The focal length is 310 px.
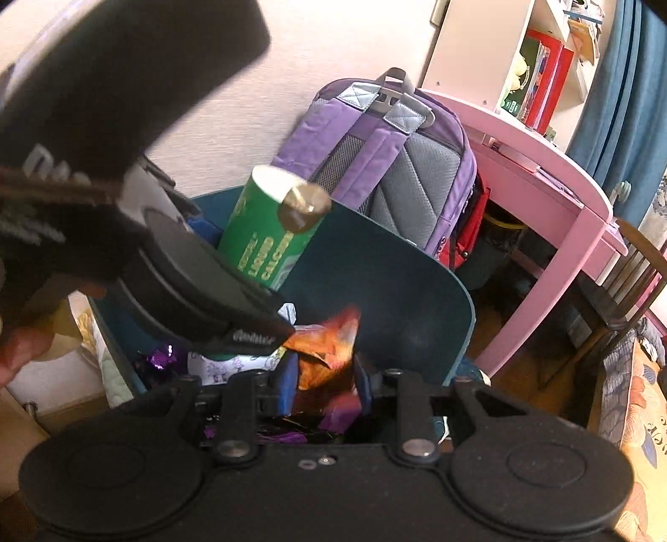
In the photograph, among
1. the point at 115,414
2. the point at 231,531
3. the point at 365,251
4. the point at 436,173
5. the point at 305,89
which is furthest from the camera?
the point at 305,89

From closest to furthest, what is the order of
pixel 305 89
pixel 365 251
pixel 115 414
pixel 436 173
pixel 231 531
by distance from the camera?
pixel 231 531 < pixel 115 414 < pixel 365 251 < pixel 436 173 < pixel 305 89

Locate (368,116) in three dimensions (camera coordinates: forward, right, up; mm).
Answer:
(402, 49, 219)

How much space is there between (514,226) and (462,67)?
504 millimetres

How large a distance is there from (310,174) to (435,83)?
1.384 feet

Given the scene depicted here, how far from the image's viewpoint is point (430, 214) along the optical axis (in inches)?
15.07

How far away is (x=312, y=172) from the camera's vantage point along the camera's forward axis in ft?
1.42

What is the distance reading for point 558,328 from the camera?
1377mm

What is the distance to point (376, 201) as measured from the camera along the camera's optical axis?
1.339ft

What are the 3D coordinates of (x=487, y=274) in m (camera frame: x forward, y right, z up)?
(0.979, 0.526, -0.009)

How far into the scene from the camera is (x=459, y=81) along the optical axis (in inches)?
21.54

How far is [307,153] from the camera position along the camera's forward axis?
42.4cm

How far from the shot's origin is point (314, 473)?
49mm

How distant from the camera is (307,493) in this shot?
0.144 ft

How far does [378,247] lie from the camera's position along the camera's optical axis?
278mm

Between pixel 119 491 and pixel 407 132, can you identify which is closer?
pixel 119 491

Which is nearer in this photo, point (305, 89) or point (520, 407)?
point (520, 407)

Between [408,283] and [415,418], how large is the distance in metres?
0.21

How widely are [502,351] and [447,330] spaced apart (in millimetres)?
483

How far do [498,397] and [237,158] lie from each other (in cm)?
52.1

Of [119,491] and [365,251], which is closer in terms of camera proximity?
[119,491]

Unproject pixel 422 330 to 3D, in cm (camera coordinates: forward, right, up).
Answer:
(25.1, 7.5, -4.9)

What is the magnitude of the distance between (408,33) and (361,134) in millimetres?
353
